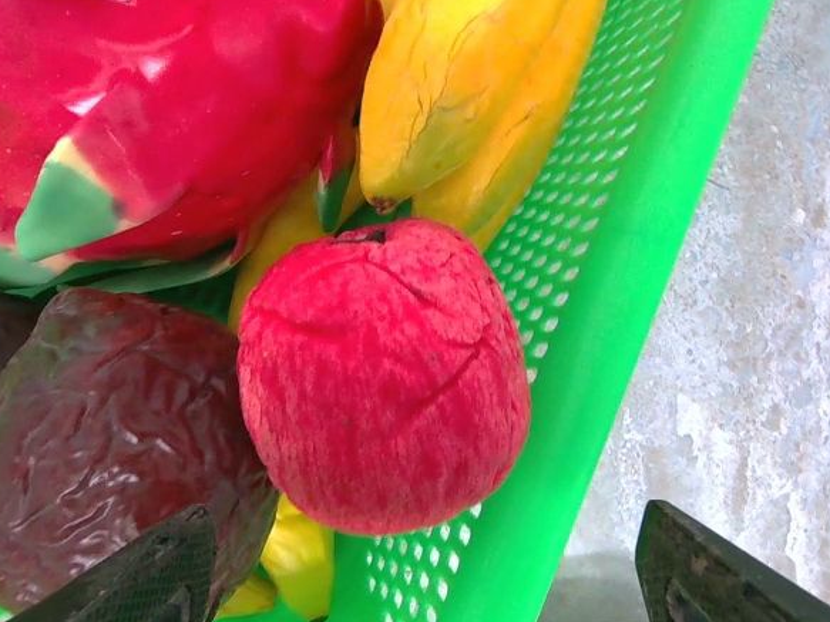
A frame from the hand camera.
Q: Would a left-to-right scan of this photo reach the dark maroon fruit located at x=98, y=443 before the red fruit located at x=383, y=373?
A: yes
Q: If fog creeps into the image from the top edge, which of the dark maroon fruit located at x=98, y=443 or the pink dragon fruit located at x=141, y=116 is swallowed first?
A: the pink dragon fruit
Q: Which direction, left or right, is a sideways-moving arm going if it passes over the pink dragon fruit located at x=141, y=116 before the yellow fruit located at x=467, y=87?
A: right
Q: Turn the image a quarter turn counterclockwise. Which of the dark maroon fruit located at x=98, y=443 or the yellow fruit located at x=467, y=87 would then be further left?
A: the yellow fruit
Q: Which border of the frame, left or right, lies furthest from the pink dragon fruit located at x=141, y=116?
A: right
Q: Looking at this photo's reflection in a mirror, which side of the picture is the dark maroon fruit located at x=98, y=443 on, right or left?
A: right
